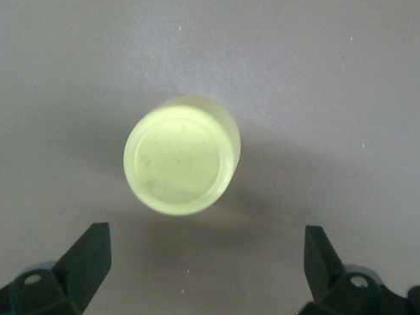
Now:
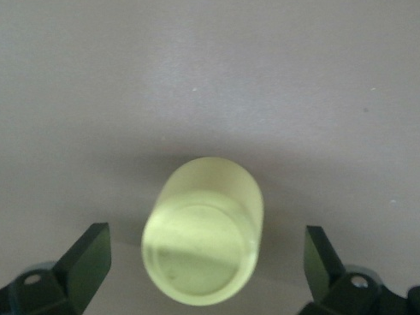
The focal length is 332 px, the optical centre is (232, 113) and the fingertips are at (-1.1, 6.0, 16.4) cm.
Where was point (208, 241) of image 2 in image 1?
[187, 154]
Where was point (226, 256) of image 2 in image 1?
[204, 168]
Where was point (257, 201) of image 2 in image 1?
[236, 133]
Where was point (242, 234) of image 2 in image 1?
[221, 147]
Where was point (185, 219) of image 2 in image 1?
[166, 132]
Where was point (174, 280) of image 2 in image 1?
[152, 188]
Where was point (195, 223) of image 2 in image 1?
[176, 136]
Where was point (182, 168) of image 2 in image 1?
[166, 101]
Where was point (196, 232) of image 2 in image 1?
[176, 145]
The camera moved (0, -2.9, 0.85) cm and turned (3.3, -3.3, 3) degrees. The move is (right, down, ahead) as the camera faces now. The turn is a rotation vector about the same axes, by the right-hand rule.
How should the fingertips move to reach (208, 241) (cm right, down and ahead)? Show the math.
Match in image 1: (187, 154)
Lens distortion: small
Without the rotation = (187, 154) rotated by (-3.3, 3.3, -3) degrees = (209, 175)
Shift in y = 175 - 241 = -66 px
Pixels from centre = 175 - 113 = 62 px
Depth = (focal length · move down - pixels from centre · move ahead) / shift = (332 · (-2.9) - 62 · 0.85) / (-66) = (-962.8 - 52.7) / (-66) = -1015.5 / (-66) = 15.4 cm
Right of the camera = (x - centre x) · depth / focal length = (208 - 232) · 15.4 / 332 = -1.1 cm
Down from the camera = (y - centre y) · depth / focal length = (241 - 113) · 15.4 / 332 = 5.9 cm
Offset = (right, down, depth) - fingertips = (-1.1, 5.9, 15.4) - (-1.1, 6.0, 16.4) = (0.0, -0.1, -1.0) cm
Would closing now pinch that exact spot? yes
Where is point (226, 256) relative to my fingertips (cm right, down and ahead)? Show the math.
Match in image 1: (204, 168)
Lens distortion: small
Without the rotation = (204, 168) rotated by (-3.3, 3.3, -3) degrees = (226, 189)
Shift in y = 189 - 256 = -67 px
Pixels from centre = 189 - 113 = 76 px
Depth = (focal length · move down - pixels from centre · move ahead) / shift = (332 · (-2.9) - 76 · 0.85) / (-67) = (-962.8 - 64.6) / (-67) = -1027.4 / (-67) = 15.3 cm
Right of the camera = (x - centre x) · depth / focal length = (226 - 232) · 15.3 / 332 = -0.3 cm
Down from the camera = (y - centre y) · depth / focal length = (256 - 113) · 15.3 / 332 = 6.6 cm
Offset = (right, down, depth) - fingertips = (-0.3, 6.6, 15.3) - (-1.1, 6.0, 16.4) = (0.8, 0.6, -1.1) cm
Would closing now pinch that exact spot? yes
